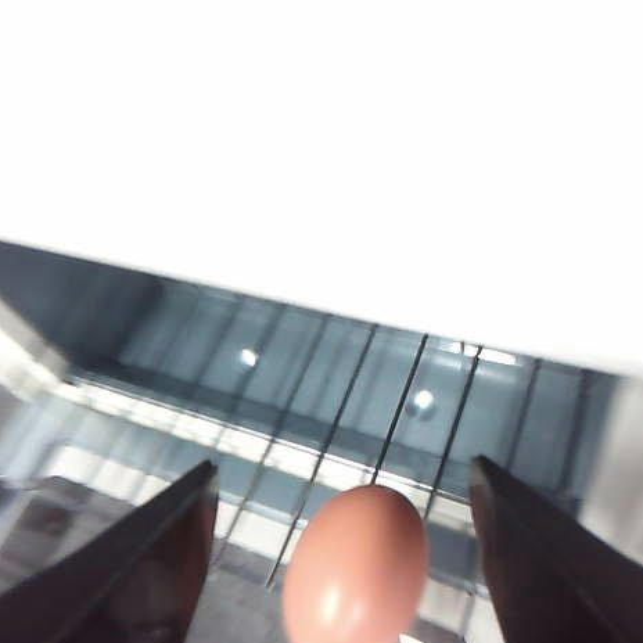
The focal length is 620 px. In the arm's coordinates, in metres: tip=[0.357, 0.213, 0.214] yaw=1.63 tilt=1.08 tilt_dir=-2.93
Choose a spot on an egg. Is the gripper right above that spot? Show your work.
Egg: pixel (356, 567)
Spot straight below the gripper: (378, 534)
Gap right in the image ≈ -0.005 m
Gap up in the image ≈ -0.008 m
Image right, in the arm's axes = (cos(yaw), sin(yaw)) = (cos(1.63), sin(1.63)) = (-0.059, 0.998)
Image up, in the arm's axes = (-sin(yaw), cos(yaw)) = (-0.998, -0.059)
Move = gap right · image right + gap up · image up = -0.005 · (-0.059, 0.998) + (-0.008) · (-0.998, -0.059) = (0.008, -0.005) m
Goal = tip + move = (0.357, 0.213) + (0.008, -0.005) = (0.365, 0.208) m
Distance to move = √(0.008² + (-0.005)²) = 0.009 m
Lined up (within 0.02 m)? 0.009 < 0.02, so yes
